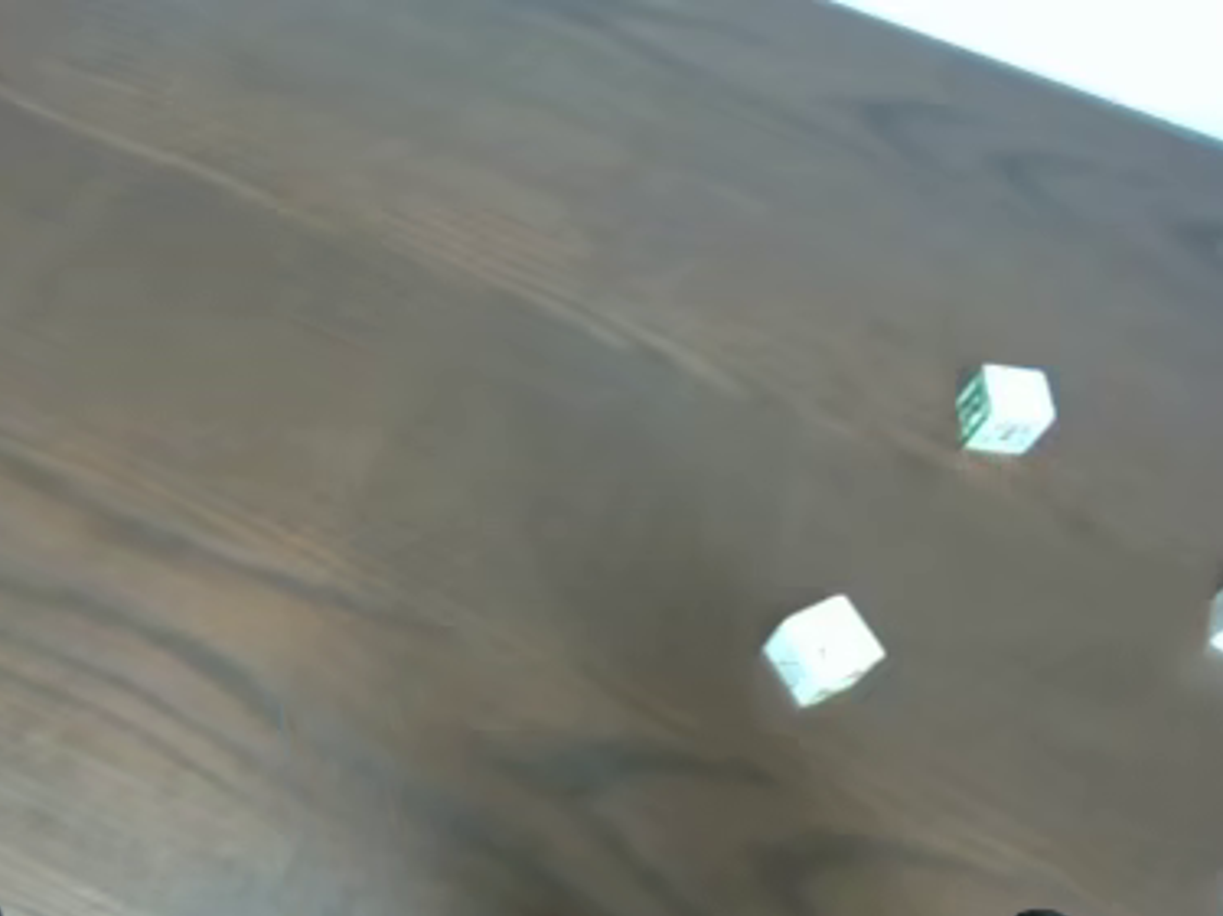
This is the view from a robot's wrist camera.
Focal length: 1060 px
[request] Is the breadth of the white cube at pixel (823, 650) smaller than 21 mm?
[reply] no
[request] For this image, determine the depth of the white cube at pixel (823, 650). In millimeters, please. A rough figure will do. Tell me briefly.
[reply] 423 mm from the camera.
